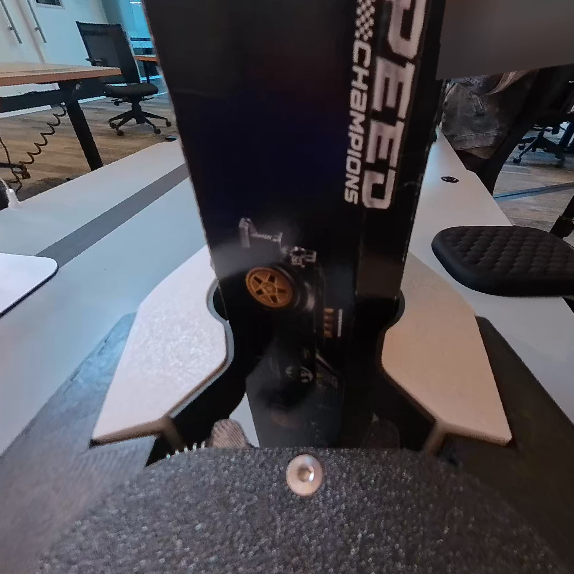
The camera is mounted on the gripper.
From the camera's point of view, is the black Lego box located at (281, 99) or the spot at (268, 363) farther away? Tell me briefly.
The spot at (268, 363) is deeper.
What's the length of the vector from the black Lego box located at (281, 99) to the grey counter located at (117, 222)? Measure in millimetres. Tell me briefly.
That's roughly 462mm.
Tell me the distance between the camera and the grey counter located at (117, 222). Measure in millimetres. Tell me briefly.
It's 444mm away.
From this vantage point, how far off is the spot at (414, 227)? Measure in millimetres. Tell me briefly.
It's 424mm away.
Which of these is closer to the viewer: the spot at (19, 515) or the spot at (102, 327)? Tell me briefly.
The closer one is the spot at (19, 515).
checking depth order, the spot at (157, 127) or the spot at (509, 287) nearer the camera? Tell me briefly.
Should be the spot at (509, 287).
